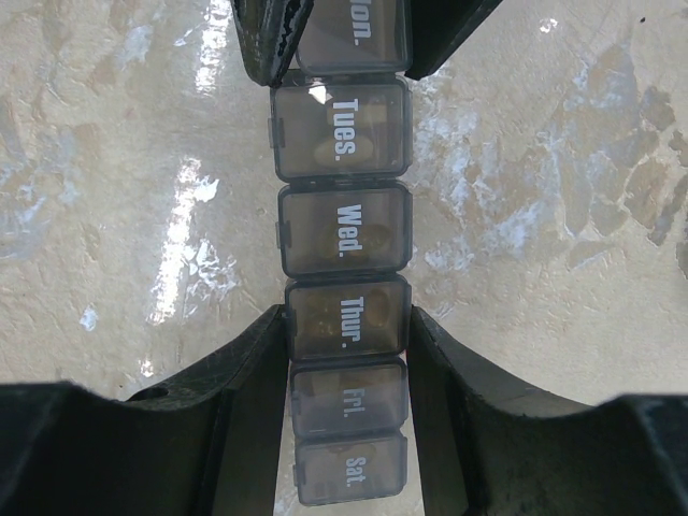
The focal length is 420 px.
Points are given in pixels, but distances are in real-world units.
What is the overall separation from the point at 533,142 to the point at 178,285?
6.33 inches

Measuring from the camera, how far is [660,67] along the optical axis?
18.4 cm

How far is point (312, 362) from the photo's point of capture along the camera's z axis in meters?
0.135

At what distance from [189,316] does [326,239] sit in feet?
0.268

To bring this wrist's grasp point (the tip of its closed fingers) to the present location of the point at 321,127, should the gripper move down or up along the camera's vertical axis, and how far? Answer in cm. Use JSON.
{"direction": "up", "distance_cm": 5.5}

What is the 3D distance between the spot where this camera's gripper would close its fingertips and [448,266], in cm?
5.7

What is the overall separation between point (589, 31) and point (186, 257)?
7.63 inches

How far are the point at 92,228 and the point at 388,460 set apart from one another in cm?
14.2

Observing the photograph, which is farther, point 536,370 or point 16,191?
point 536,370

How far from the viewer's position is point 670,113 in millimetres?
187

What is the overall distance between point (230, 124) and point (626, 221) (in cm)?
17.8

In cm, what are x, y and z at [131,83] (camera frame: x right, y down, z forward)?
(-8.4, -6.9, 15.9)

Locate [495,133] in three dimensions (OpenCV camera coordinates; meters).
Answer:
(0.060, -0.055, 0.179)

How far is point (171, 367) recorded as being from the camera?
17.4 cm

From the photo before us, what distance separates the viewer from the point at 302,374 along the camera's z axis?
0.440 feet

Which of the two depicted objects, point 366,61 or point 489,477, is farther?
point 366,61

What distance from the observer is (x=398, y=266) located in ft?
0.426

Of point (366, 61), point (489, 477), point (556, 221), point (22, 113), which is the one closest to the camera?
point (489, 477)

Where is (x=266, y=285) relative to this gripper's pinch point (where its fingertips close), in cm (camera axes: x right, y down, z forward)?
(-3.4, -0.9, 2.5)

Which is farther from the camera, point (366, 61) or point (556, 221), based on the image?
point (556, 221)

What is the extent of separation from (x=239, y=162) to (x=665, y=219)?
19.3 cm

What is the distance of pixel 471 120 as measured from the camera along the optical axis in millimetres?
177

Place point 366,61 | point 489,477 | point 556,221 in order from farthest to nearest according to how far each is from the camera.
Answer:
point 556,221 > point 366,61 > point 489,477

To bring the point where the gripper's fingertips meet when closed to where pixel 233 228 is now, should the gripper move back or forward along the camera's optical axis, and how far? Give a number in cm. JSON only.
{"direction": "forward", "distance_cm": 2.1}

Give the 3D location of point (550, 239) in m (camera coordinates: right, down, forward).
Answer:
(0.088, -0.011, 0.187)

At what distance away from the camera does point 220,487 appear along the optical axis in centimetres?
6.8

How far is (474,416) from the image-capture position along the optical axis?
68mm
